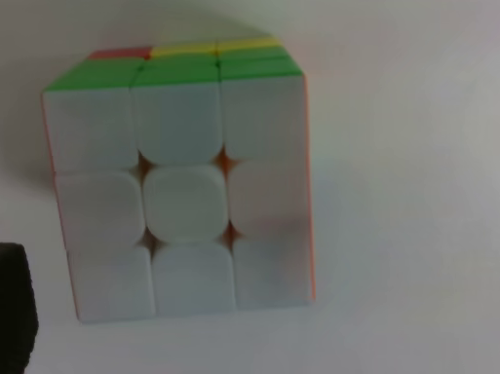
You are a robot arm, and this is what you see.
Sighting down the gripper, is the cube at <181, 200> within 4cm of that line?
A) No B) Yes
B)
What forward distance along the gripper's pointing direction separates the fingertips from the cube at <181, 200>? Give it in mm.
16mm
